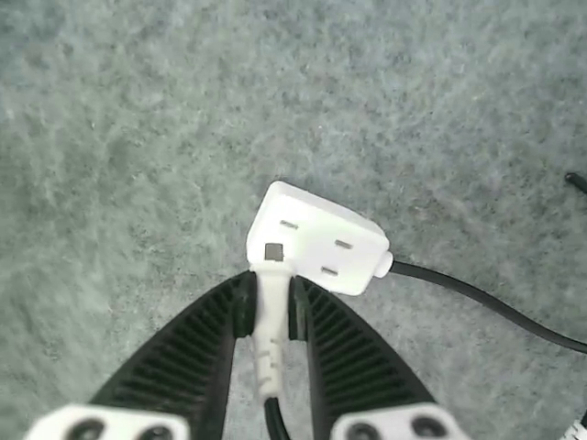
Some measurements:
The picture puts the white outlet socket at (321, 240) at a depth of 15.1cm.
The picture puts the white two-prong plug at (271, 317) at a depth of 12.8cm.
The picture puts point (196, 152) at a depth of 16.0cm.
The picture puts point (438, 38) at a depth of 15.0cm.
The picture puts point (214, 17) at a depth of 14.5cm.
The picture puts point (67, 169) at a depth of 16.0cm.
